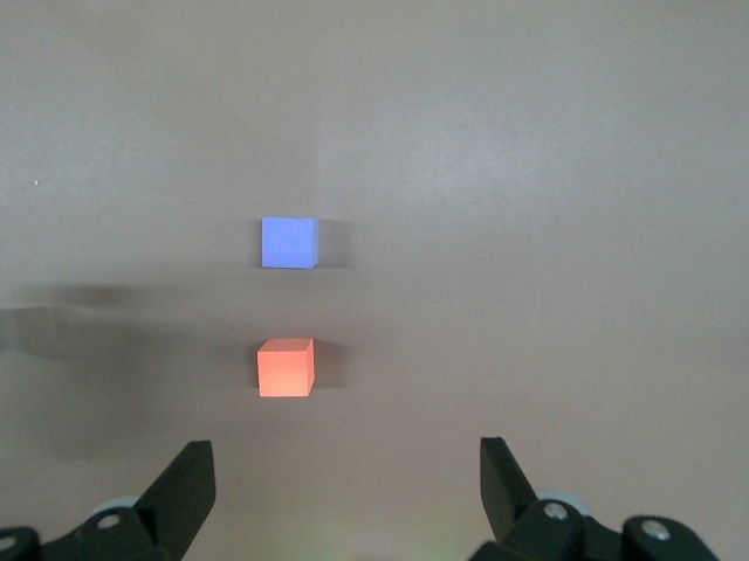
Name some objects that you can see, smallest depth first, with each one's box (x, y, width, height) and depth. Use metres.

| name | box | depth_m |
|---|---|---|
| blue cube | [262, 217, 56, 52] | 0.543 |
| orange cube | [257, 339, 58, 58] | 0.570 |

